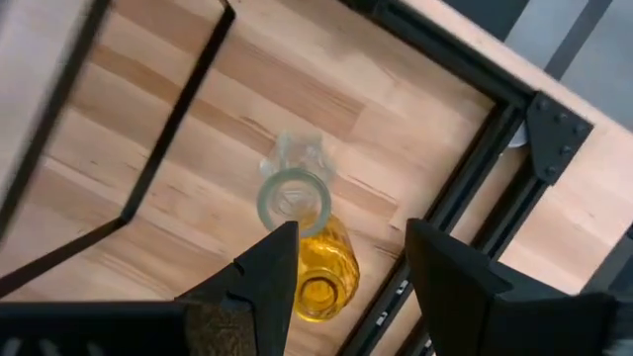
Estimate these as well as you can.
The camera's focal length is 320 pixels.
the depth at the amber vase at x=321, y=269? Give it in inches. About 8.4 inches
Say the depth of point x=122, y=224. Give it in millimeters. About 286 millimeters
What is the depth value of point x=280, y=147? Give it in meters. About 0.282 meters
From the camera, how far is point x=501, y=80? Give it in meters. About 0.263 meters
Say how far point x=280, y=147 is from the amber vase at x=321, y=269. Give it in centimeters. About 11.7 centimeters
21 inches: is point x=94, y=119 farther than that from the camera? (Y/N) N
